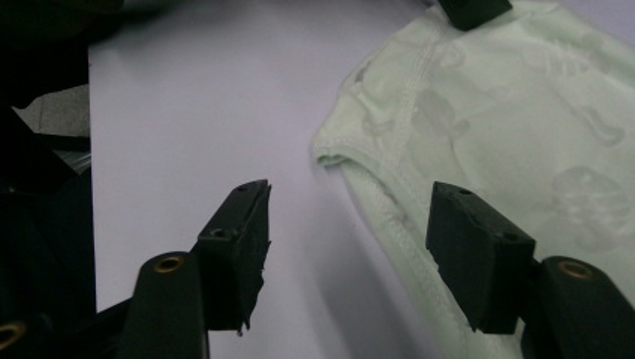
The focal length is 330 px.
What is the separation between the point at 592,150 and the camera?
0.121 metres

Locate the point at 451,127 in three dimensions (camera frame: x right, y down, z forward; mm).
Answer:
(57, -22, 139)

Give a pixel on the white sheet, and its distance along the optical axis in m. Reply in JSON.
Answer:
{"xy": [186, 96], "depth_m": 0.195}

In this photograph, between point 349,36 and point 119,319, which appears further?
point 349,36

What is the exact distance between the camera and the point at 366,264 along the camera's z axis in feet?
0.412

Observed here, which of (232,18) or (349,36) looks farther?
(232,18)

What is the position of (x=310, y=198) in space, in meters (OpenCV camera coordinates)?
(-0.003, 0.008, 0.144)

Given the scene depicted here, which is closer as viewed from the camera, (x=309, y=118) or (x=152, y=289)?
(x=152, y=289)

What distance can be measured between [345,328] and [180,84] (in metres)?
0.170

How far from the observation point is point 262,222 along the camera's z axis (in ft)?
0.303

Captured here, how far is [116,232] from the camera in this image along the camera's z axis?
6.35 inches

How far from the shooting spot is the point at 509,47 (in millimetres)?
150

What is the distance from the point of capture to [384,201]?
0.428ft

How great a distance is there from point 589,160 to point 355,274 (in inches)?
3.82

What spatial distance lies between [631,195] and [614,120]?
0.031 m

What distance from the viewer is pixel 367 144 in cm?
14.4

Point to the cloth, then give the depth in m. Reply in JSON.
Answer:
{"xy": [508, 112], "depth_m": 0.135}

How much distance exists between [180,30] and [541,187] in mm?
236

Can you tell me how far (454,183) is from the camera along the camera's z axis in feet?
0.414
